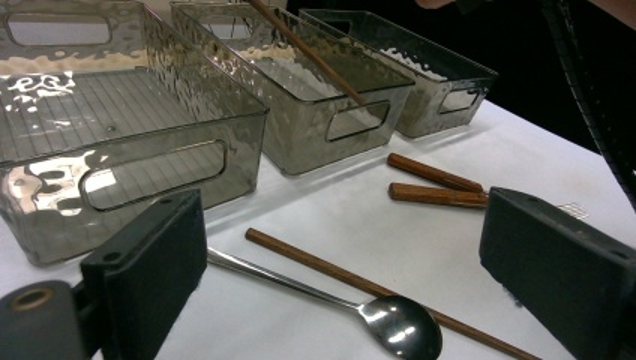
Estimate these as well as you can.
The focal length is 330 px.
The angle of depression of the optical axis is 38 deg.
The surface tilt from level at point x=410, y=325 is 14 deg.
